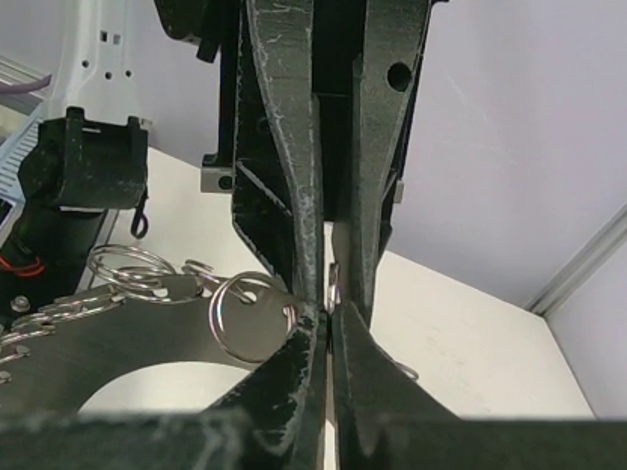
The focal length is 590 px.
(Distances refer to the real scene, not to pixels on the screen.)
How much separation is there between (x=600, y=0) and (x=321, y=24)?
69.3 cm

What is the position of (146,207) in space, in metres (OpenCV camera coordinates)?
(-0.185, -0.031, 0.663)

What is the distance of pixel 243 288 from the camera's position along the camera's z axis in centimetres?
15.4

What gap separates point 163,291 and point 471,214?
0.817 meters

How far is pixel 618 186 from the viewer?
0.899 meters

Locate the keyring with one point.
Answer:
(74, 314)

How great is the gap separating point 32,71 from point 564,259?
2.796ft

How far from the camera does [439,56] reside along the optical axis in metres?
0.765

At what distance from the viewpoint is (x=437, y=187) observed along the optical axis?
0.884m

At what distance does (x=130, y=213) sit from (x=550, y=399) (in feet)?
1.975

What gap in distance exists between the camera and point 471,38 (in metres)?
0.754

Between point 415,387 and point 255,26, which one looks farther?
point 255,26

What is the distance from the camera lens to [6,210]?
1.835 feet

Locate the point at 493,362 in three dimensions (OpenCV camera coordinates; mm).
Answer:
(246, 174, 786)

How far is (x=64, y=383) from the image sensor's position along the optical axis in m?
0.157

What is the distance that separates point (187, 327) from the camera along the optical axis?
155 mm

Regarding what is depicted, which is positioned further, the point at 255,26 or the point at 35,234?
the point at 35,234
